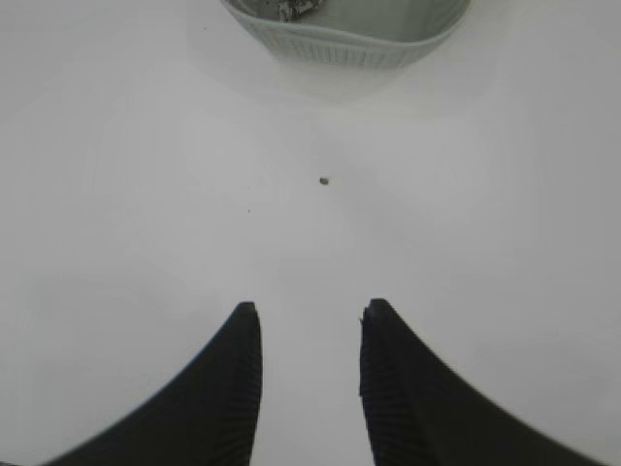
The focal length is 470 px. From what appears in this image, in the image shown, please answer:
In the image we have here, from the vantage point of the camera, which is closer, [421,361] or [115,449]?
[115,449]

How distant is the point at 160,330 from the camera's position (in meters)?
0.36

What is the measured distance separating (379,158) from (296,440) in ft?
0.70

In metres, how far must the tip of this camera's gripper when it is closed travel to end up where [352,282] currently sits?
0.23

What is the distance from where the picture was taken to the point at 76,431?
362 millimetres

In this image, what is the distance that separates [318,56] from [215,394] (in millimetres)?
270

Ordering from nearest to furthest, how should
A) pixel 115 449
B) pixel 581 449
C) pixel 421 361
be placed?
1. pixel 115 449
2. pixel 421 361
3. pixel 581 449

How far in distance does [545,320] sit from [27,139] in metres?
0.40

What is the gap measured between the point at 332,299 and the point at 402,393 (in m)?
0.27

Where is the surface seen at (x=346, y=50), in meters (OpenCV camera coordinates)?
(0.020, -0.094, 0.275)

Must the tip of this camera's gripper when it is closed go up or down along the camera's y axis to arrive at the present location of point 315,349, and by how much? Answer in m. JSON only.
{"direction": "down", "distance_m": 0.073}

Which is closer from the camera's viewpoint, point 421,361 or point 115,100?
point 421,361

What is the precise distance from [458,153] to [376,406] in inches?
10.69

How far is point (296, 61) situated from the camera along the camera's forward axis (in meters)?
0.35

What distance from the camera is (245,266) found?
13.86 inches

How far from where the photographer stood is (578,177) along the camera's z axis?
337 millimetres

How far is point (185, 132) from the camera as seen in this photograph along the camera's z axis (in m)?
0.35

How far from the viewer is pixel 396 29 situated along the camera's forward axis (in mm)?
340

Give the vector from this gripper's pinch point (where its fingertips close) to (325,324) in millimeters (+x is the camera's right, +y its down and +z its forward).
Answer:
(10, 55, 227)

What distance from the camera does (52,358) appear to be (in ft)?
1.19

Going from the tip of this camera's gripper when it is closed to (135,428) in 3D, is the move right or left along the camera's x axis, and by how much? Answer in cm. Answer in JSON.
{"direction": "left", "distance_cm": 2.4}

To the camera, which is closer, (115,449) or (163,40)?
(115,449)

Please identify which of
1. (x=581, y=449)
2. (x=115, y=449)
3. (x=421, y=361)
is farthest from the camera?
(x=581, y=449)

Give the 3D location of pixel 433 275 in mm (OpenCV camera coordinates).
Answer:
(87, 44, 343)

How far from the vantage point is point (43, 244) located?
36.1 centimetres

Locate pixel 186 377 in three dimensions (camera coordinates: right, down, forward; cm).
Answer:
(-2.2, 2.8, 8.3)
